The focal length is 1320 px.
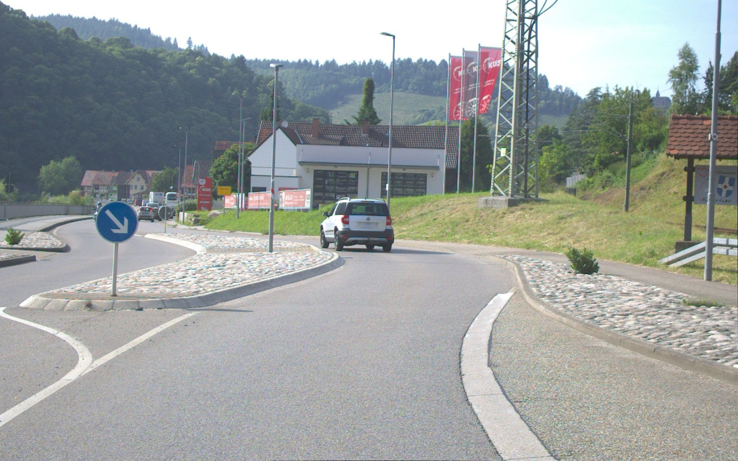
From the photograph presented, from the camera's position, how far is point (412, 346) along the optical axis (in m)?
13.8

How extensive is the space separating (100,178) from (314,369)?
774cm

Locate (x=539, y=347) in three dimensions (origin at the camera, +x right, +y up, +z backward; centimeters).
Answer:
(180, -125, -1367)

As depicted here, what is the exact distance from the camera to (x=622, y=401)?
32.8 feet

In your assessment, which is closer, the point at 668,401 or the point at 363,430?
the point at 363,430

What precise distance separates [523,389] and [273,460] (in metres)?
3.37

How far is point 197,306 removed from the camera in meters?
18.8

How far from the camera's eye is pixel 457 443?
8.41 m

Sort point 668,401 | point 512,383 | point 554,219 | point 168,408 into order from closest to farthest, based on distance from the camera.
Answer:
point 168,408 < point 668,401 < point 512,383 < point 554,219

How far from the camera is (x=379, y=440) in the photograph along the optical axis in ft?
27.8

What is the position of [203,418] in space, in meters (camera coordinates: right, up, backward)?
(-1.14, -1.34, -9.23)

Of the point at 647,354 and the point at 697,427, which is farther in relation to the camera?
the point at 647,354

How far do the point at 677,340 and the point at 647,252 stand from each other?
18131 mm

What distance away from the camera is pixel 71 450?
8.02 m

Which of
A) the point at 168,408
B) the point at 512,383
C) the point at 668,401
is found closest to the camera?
the point at 168,408

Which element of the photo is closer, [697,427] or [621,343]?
[697,427]

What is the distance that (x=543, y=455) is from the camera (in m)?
7.81

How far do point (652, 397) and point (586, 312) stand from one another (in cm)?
692

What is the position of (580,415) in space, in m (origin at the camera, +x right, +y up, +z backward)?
(1.51, -1.32, -9.27)

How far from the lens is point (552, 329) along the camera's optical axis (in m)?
15.6

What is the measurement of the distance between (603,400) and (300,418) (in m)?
2.41

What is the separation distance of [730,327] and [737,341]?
1598mm

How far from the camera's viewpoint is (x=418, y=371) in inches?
456
